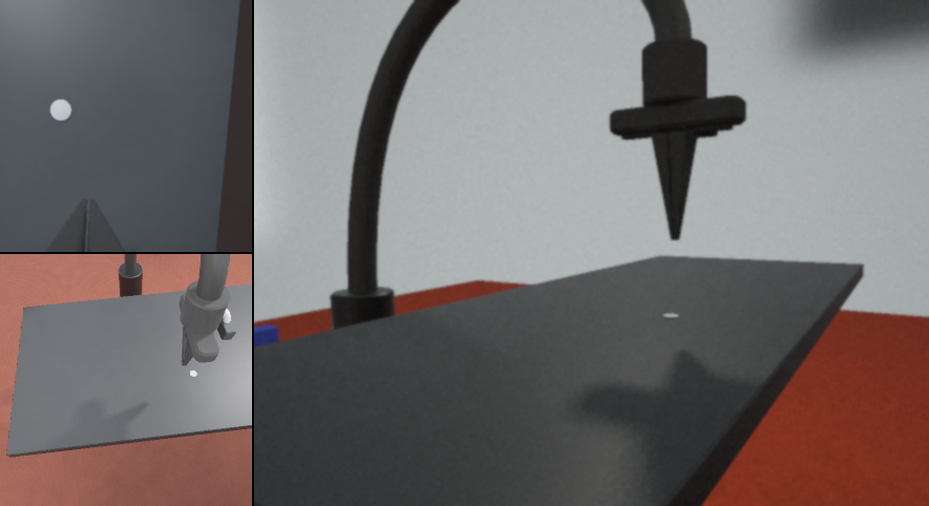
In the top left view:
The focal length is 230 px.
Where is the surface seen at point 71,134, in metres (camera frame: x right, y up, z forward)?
(-0.055, -0.008, 0.220)

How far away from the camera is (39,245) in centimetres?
22.3

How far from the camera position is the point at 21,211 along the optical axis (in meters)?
0.217

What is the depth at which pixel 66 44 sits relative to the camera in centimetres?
21.3

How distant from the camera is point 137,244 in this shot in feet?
0.788

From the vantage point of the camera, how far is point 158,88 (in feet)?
0.757

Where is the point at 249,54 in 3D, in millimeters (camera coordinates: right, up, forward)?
(366, 215, 764)

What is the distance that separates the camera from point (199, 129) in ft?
0.790

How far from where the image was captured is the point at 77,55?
0.215 meters

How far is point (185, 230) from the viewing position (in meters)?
0.247

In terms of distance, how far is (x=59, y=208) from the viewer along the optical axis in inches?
8.79

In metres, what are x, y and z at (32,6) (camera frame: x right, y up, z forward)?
(-0.086, 0.110, 0.205)
